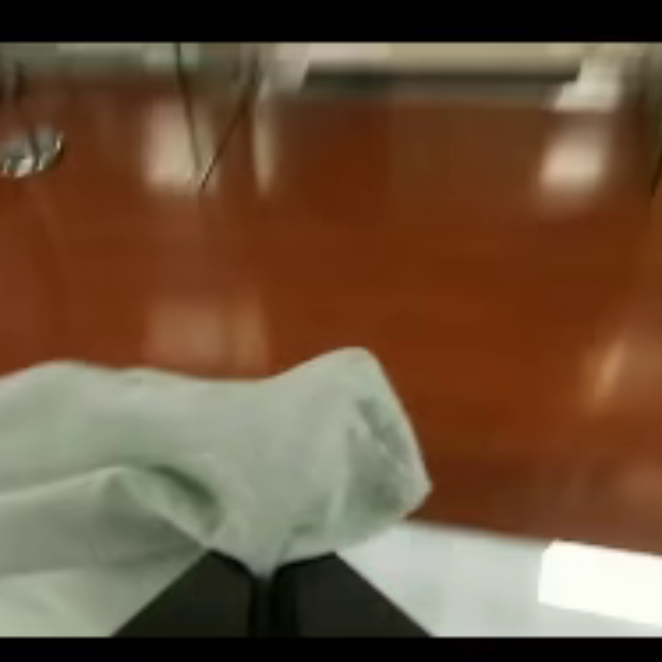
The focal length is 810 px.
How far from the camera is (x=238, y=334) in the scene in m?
1.009

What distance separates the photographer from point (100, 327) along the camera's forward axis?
103.1 cm

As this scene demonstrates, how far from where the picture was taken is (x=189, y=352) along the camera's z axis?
988 millimetres

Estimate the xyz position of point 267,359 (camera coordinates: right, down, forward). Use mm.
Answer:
(-77, 34, 973)

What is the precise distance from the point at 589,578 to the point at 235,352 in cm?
47.0

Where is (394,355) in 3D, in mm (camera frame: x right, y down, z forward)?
(75, 30, 968)

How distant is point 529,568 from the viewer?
74.4 centimetres

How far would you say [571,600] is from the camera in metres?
0.721

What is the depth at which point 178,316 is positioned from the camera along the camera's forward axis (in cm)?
103.9

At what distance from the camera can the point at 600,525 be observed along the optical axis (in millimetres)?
789

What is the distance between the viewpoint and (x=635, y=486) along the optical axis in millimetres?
821

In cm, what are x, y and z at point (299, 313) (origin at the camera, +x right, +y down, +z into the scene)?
(-4.1, -2.2, 103.1)

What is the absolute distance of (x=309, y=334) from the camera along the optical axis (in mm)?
1002
